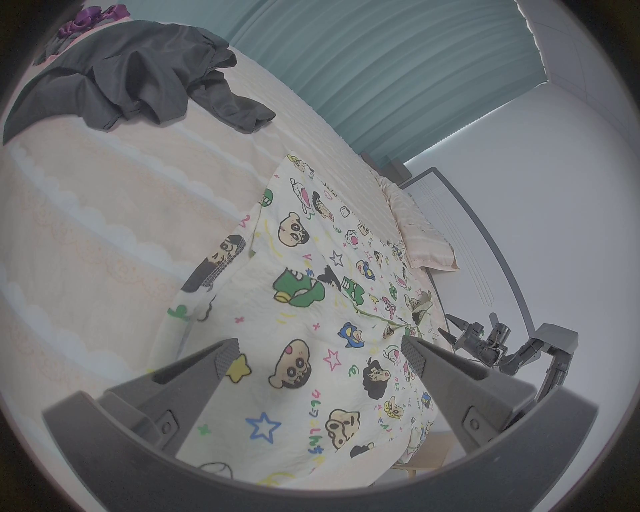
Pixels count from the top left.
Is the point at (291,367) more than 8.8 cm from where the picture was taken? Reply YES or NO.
YES.
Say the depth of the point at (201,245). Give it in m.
0.120 m.
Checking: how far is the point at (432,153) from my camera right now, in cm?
127.1 cm.
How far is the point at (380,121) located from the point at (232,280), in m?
1.662 m.
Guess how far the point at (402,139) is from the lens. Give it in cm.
132.3 cm.
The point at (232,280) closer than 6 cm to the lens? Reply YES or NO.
NO.
